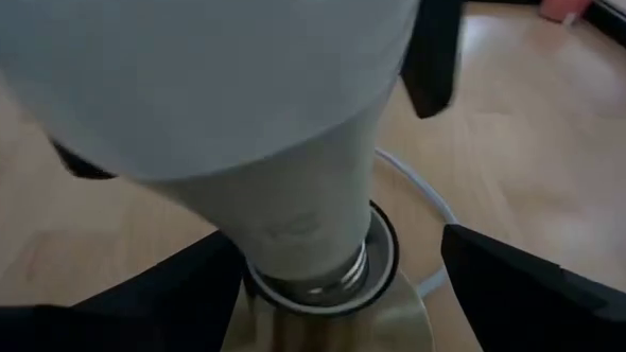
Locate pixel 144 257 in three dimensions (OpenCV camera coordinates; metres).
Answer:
(-0.083, 0.040, 0.169)

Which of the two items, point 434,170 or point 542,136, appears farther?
point 542,136

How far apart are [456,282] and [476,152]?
16.1cm

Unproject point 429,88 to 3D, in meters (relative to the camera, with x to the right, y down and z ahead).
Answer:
(0.027, -0.021, 0.082)

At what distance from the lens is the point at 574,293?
68mm

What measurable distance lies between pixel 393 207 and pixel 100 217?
162mm

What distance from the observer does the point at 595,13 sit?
1.316 ft

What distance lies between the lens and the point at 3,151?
0.215 meters

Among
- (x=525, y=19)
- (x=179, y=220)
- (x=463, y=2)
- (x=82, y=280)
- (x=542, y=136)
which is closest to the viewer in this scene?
(x=463, y=2)

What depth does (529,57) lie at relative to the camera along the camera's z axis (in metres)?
0.344

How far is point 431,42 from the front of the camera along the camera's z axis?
76 mm

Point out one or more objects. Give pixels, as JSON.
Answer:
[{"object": "socket", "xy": [392, 324]}]

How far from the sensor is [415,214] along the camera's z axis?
19.7cm

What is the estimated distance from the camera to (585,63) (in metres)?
0.339

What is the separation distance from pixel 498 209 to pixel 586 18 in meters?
0.367

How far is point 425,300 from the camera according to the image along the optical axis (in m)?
0.161

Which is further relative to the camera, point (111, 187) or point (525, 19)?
point (525, 19)

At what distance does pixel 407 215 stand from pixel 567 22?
37.5 centimetres
